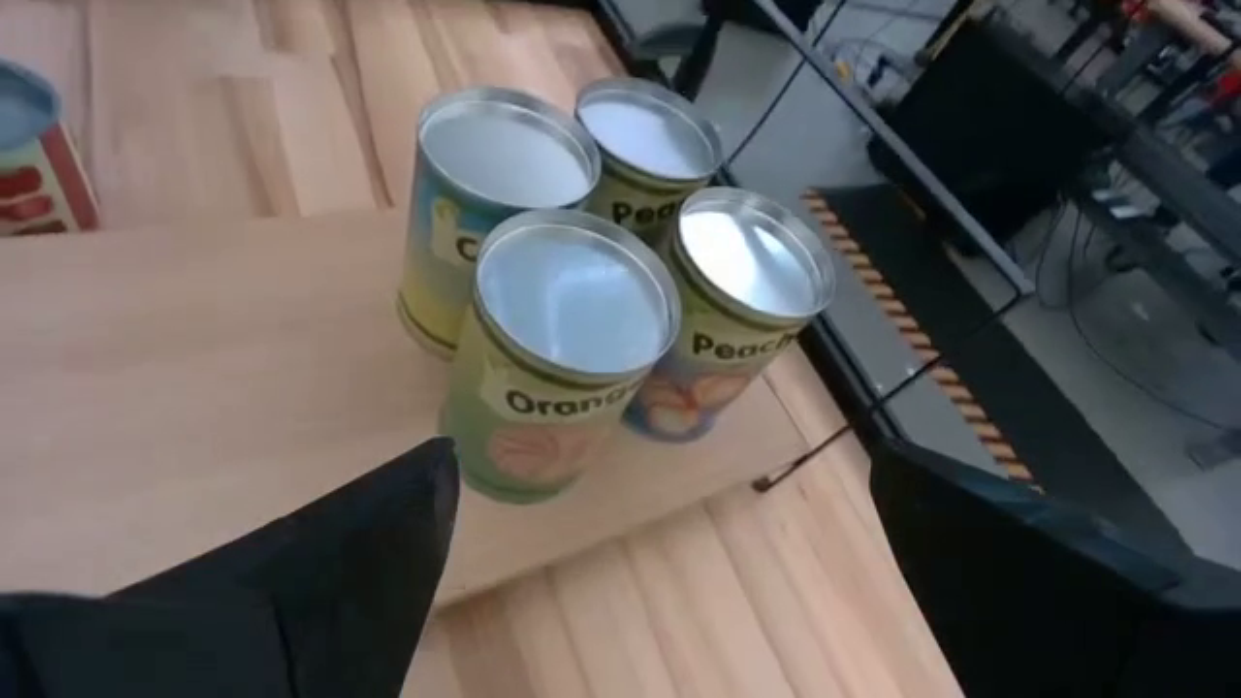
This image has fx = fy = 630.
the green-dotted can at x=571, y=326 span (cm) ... 11.4
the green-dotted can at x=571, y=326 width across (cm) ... 6.1
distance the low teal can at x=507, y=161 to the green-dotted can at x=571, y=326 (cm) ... 7.5
